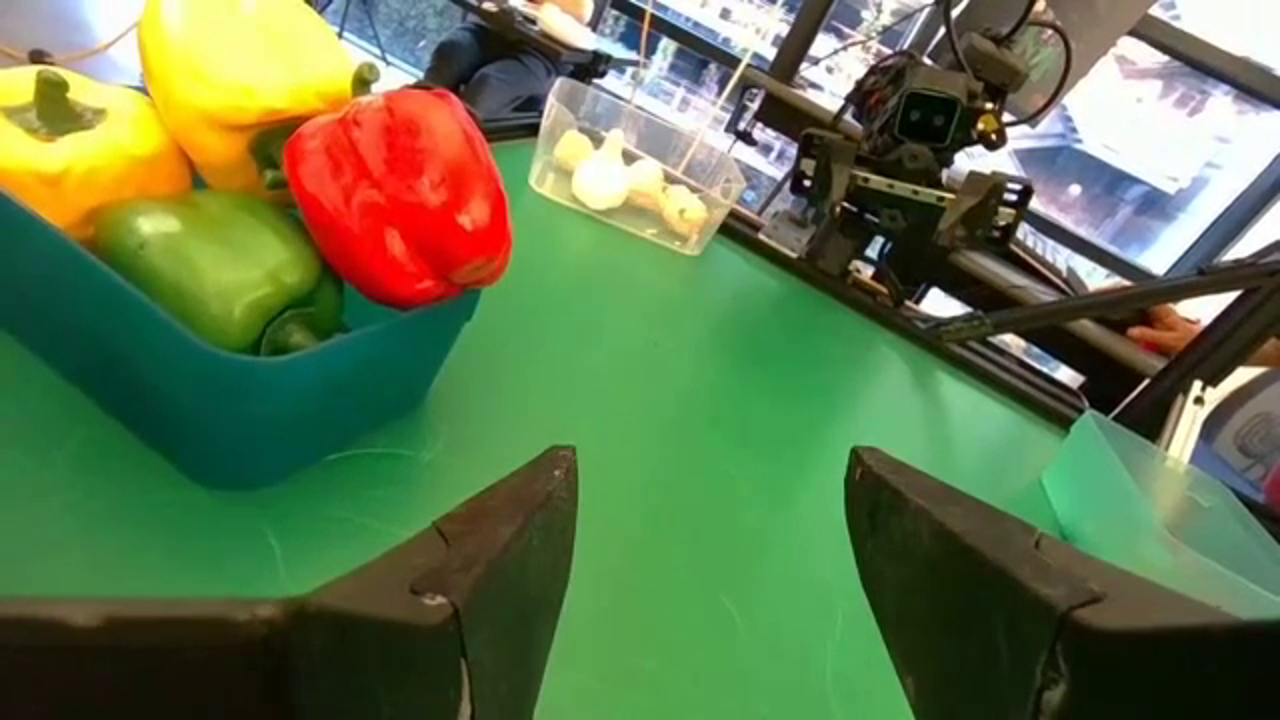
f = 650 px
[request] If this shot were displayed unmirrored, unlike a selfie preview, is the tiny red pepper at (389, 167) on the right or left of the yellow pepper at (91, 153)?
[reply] right
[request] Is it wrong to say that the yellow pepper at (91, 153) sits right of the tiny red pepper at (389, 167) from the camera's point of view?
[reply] yes
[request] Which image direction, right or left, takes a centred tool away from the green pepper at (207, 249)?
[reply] right
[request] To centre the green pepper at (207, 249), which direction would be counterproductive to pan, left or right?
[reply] right
